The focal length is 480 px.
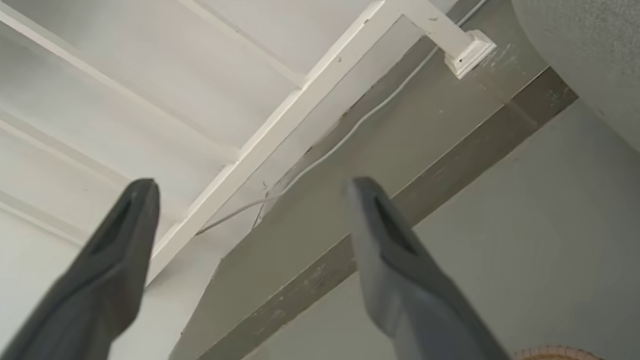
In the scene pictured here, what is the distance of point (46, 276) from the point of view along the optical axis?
0.94 metres

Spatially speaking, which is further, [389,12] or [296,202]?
[296,202]

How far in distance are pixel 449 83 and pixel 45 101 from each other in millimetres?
837

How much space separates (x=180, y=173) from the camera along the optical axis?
3.681 feet

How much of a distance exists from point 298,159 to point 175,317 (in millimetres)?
484

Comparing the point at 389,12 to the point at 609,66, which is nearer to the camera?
the point at 609,66

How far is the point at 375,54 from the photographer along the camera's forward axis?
989mm

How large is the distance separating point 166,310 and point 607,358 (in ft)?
2.89

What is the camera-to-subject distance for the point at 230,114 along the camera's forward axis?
1.07m

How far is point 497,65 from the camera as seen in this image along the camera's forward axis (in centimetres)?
73.3

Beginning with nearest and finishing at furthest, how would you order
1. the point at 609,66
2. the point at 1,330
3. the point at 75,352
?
the point at 75,352 → the point at 609,66 → the point at 1,330

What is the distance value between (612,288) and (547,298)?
0.222ft

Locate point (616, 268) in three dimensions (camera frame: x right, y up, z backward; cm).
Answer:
(30.4, -9.1, -54.6)

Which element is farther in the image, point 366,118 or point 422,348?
point 366,118

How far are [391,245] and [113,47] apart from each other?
101.3cm

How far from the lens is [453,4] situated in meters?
0.93

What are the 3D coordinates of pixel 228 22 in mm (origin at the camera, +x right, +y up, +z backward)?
(-143, 249, -719)

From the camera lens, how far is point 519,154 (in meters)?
0.71

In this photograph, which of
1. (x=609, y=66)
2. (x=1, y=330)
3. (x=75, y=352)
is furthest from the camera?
(x=1, y=330)

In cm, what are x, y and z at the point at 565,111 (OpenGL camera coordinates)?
(32.7, 9.4, -69.1)

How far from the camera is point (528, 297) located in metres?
0.60

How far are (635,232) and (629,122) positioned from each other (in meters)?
0.27

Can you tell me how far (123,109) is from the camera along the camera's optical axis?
101.6cm
